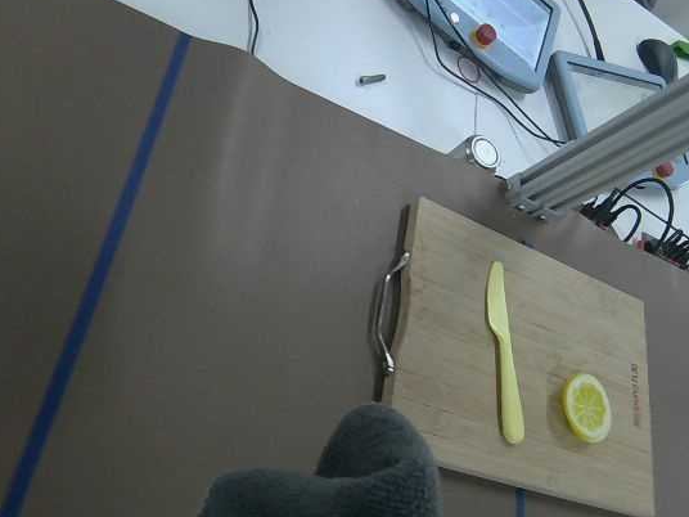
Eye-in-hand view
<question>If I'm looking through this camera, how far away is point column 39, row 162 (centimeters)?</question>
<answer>42.6cm.</answer>
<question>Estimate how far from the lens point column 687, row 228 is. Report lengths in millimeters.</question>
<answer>1021mm.</answer>
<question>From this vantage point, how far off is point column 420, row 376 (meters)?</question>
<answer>0.508m.</answer>
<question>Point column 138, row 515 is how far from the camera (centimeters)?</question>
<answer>38.6cm.</answer>
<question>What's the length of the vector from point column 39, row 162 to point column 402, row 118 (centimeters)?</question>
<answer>46.5cm.</answer>
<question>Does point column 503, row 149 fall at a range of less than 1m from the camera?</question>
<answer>Yes.</answer>
